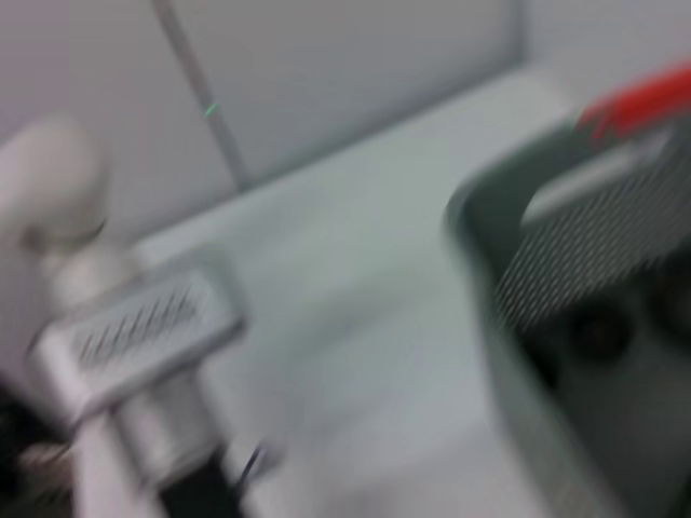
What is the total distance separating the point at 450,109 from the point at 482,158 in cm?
10.2

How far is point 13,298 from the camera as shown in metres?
0.757

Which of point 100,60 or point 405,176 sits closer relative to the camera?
point 100,60

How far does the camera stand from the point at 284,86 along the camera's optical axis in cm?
71.3

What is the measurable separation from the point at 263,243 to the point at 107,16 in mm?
264

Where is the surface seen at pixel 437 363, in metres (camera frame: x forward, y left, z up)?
(0.563, -0.073, -0.088)

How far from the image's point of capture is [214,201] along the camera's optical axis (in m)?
0.777

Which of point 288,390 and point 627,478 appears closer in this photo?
point 627,478

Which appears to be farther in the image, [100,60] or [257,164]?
[257,164]

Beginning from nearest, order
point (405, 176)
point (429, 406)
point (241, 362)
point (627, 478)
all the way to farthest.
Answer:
point (627, 478), point (429, 406), point (241, 362), point (405, 176)

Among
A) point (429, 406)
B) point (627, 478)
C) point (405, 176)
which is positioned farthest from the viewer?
point (405, 176)

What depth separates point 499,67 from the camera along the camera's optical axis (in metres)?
0.810

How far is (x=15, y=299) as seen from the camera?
76.0cm

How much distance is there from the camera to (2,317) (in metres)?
0.768

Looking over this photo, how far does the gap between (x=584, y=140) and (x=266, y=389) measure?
0.339m

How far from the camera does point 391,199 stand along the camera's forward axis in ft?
2.330

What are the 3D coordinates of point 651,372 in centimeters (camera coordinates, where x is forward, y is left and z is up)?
(51.8, -23.5, -8.8)

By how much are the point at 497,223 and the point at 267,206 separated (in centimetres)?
36.7

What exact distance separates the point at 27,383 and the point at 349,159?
1.668 feet

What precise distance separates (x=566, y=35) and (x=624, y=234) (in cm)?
28.8

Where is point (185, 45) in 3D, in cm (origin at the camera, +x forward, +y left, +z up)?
(64.3, 16.3, 21.1)

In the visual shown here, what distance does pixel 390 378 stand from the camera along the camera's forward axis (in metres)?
0.564

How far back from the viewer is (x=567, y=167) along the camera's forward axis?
436 millimetres
